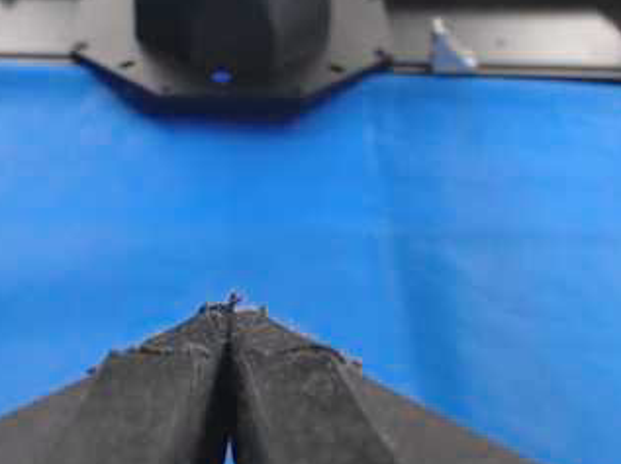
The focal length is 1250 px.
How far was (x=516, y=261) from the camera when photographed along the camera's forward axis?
1.870ft

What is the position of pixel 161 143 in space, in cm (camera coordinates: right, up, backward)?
(-7.6, 4.5, -63.5)

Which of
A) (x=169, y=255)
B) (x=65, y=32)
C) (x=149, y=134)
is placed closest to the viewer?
(x=169, y=255)

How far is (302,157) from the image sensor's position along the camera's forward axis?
0.63 meters

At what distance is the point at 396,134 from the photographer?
25.87 inches

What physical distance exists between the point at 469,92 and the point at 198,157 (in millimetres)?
165

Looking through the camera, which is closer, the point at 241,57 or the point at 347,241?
the point at 347,241

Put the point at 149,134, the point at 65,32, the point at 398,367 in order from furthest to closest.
the point at 65,32
the point at 149,134
the point at 398,367

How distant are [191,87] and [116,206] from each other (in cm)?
10.0

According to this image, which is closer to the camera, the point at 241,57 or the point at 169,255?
the point at 169,255

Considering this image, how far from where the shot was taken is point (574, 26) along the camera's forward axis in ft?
2.53

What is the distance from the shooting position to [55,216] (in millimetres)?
576

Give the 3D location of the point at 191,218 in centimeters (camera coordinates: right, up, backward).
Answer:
(-5.6, 0.6, -58.2)

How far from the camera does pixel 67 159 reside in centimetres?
61.8

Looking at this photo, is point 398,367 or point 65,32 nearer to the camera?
point 398,367

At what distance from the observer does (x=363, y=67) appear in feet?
2.26

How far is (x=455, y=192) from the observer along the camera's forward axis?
0.61 metres

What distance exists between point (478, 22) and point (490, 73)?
2.67 inches

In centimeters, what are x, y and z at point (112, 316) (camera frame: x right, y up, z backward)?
(-8.3, -3.5, -52.0)

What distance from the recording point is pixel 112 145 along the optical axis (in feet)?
2.07

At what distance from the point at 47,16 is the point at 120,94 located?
0.10 m

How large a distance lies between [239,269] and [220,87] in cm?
14.3
